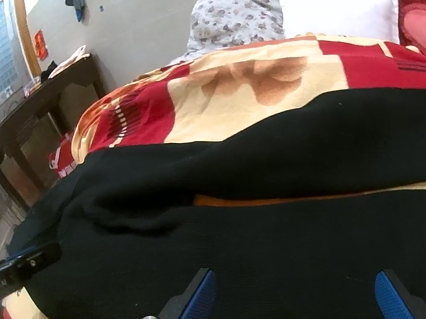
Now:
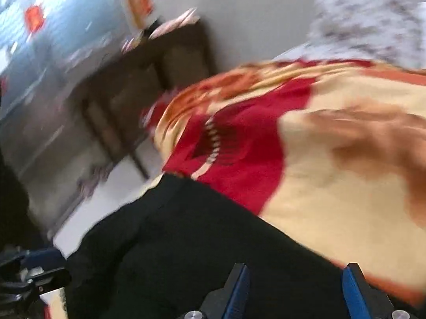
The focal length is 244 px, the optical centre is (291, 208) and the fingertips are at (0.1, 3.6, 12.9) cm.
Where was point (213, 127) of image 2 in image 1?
[119, 110]
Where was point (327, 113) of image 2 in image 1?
[199, 71]
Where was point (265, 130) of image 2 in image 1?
[158, 97]
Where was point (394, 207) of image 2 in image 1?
[246, 102]
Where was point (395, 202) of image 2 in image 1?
[247, 99]
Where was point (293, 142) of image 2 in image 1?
[178, 95]
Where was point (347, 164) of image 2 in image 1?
[214, 91]
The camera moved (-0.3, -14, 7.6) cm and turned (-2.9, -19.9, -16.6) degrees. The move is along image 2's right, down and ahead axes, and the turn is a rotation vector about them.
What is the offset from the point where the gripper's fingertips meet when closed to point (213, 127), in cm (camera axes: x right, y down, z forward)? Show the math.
Same point in image 1: (119, 110)
Lens distortion: too large to triangulate
Depth ≈ 31.9 cm
Right of the camera ≈ -11.1 cm
Down from the camera ≈ -11.6 cm
Offset = (right, down, depth) − fingertips = (-11.1, -11.6, 31.9) − (0.1, 3.6, 12.9) = (-11.2, -15.2, 19.0) cm
Would the fingertips close on that exact spot? no
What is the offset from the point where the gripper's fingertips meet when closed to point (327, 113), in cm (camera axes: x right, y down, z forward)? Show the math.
Same point in image 1: (199, 71)
Lens distortion: too large to triangulate
Depth ≈ 23.1 cm
Right of the camera ≈ 3.7 cm
Down from the camera ≈ -9.6 cm
Offset = (right, down, depth) − fingertips = (3.7, -9.6, 23.1) − (0.1, 3.6, 12.9) = (3.6, -13.2, 10.2) cm
Would the fingertips close on that exact spot? no
